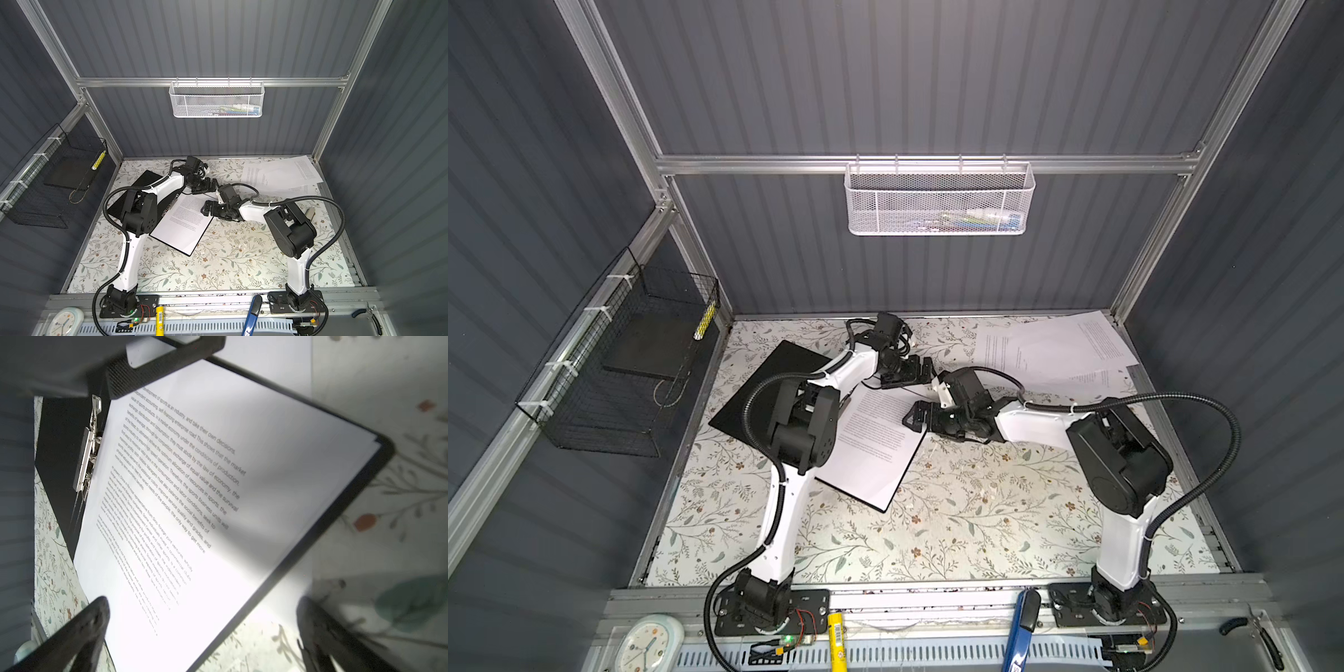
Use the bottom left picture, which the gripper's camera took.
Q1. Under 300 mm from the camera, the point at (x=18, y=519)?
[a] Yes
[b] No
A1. [b] No

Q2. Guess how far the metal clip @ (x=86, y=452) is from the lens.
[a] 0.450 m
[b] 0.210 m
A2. [b] 0.210 m

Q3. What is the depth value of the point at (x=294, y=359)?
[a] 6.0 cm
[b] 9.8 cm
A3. [b] 9.8 cm

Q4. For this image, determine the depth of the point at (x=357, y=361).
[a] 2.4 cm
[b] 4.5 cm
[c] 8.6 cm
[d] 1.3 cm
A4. [c] 8.6 cm

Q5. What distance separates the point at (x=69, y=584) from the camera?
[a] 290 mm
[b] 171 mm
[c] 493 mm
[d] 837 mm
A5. [a] 290 mm

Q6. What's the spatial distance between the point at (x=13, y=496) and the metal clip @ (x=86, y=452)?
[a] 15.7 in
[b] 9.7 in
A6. [a] 15.7 in

